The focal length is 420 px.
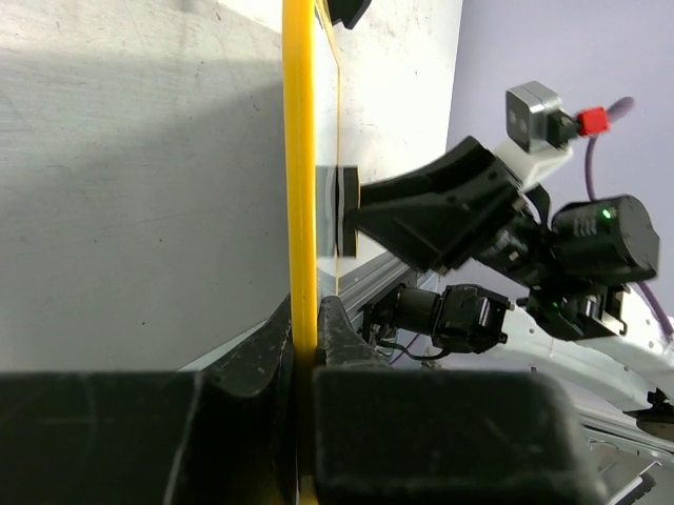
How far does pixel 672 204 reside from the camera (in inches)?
25.66

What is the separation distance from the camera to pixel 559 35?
667 mm

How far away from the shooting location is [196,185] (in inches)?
9.27

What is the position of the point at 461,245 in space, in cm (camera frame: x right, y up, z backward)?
(10.6, 0.9, -33.0)

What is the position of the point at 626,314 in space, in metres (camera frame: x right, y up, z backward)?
(0.286, -0.055, -0.393)

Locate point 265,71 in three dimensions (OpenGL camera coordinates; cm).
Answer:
(-4.1, 12.2, -27.0)

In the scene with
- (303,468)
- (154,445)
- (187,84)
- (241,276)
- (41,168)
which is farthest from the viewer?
(241,276)

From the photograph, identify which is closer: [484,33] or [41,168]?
[41,168]

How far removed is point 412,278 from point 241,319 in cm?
40.7

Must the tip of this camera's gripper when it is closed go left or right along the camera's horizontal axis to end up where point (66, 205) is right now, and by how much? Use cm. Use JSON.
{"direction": "left", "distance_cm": 10.5}

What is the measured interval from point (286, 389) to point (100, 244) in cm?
14.8

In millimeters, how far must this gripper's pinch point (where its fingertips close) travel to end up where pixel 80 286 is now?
112

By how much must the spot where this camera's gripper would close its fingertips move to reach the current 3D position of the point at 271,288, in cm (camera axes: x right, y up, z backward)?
(-4.0, -0.8, -17.3)

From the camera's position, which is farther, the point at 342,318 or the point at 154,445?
the point at 342,318

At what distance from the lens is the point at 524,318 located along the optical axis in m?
0.51

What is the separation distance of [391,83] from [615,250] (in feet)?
0.94

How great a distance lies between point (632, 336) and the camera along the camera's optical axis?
394mm

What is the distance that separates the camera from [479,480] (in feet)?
0.09

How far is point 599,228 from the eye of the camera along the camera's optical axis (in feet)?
1.01

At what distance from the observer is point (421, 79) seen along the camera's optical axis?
553 millimetres

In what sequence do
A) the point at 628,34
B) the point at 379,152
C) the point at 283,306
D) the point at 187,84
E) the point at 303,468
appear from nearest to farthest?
the point at 303,468, the point at 283,306, the point at 187,84, the point at 379,152, the point at 628,34

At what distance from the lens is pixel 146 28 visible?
19.0cm

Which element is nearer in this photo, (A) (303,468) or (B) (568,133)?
(A) (303,468)

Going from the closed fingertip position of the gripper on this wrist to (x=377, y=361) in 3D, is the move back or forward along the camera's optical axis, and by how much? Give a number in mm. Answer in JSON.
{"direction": "back", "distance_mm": 64}

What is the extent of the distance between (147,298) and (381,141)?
33.1 centimetres

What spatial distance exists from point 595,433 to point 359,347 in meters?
0.88

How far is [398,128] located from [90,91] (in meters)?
0.39
